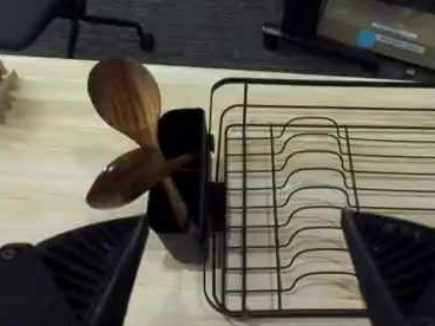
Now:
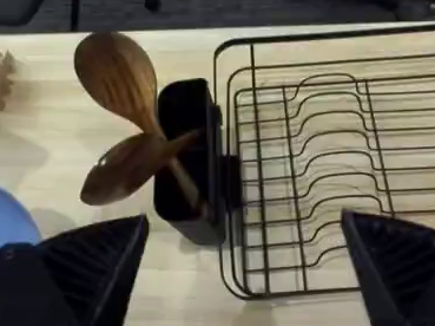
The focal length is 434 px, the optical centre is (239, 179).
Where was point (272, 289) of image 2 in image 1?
[249, 310]
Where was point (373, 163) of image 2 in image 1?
[348, 200]
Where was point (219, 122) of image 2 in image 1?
[212, 150]
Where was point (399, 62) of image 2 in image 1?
[376, 112]
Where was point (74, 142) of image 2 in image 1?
[69, 159]
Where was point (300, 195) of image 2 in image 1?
[280, 224]
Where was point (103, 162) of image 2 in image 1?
[110, 168]
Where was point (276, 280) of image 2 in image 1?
[252, 302]
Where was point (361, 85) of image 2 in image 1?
[341, 130]
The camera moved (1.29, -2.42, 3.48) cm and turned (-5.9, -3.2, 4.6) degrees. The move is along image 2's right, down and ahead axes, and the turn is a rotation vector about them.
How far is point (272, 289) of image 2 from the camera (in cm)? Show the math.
Match in image 1: (249, 310)
Lens distortion: small
Corrected for the turn = (249, 310) rotated by (5.9, 3.2, -4.6) degrees = (281, 261)
Disparity in y = 261 - 289 = -28 px
Pixels from centre = 261 - 179 = 82 px
Depth = (focal length × move down - pixels from centre × move ahead) / disparity = (434 × (-2.42) - 82 × 3.48) / (-28) = (-1050.28 - 285.36) / (-28) = -1335.64 / (-28) = 47.7 cm
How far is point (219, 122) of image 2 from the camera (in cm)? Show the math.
Match in image 1: (212, 150)
Lens distortion: small
Corrected for the turn = (212, 150) rotated by (5.9, 3.2, -4.6) degrees = (232, 106)
Disparity in y = 106 - 122 = -16 px
Pixels from centre = 106 - 179 = -73 px
Depth = (focal length × move down - pixels from centre × move ahead) / disparity = (434 × (-2.42) - (-73) × 3.48) / (-16) = (-1050.28 - (-254.04)) / (-16) = -796.24 / (-16) = 49.8 cm
